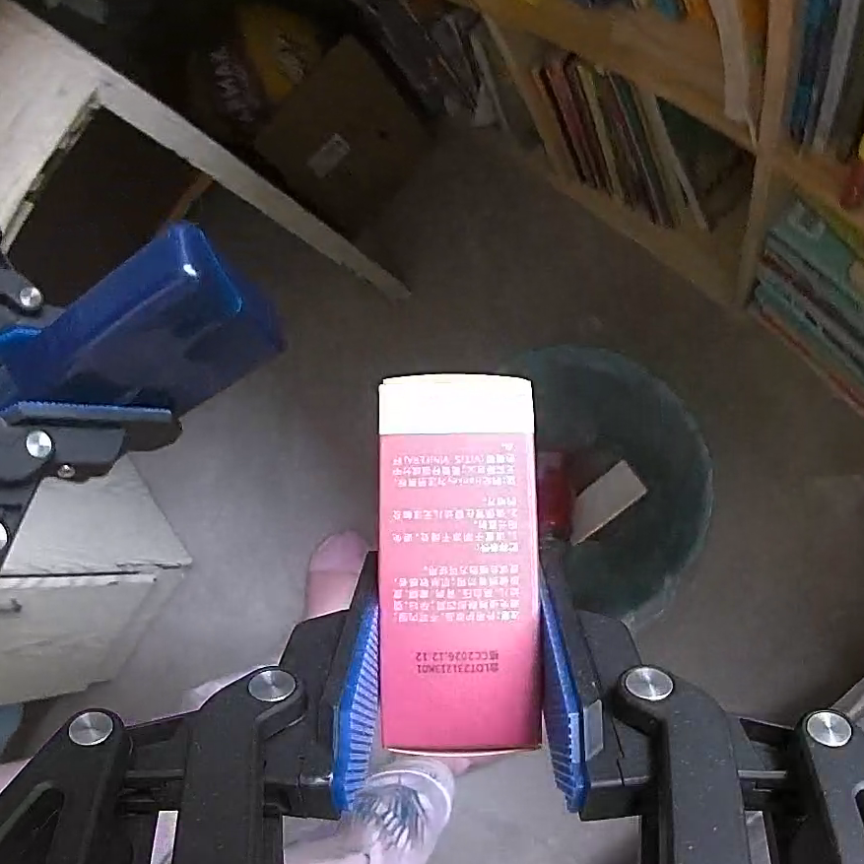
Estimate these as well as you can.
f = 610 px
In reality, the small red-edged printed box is 3 centimetres wide.
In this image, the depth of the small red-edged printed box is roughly 10 centimetres.
